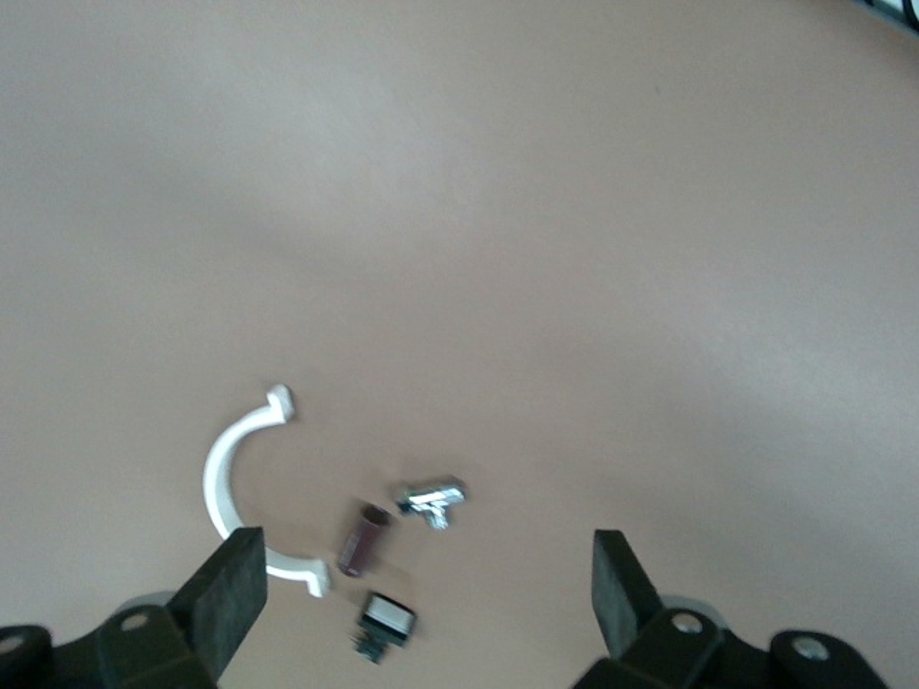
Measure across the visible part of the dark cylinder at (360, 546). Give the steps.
Physical size: about 6.7 cm
Endpoints: (346, 574), (380, 508)
Size in pixels = sqrt((380 - 346)^2 + (574 - 508)^2) = 74 px
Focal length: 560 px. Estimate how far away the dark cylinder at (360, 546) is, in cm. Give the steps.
Depth = focal length * physical size / size in pixels = 560 * 6.7 / 74 = 50.7 cm
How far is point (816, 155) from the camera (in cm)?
43.1
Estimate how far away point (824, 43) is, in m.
0.417
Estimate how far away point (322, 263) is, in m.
0.487
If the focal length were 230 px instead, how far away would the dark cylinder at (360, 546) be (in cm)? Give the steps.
Depth = focal length * physical size / size in pixels = 230 * 6.7 / 74 = 20.8 cm
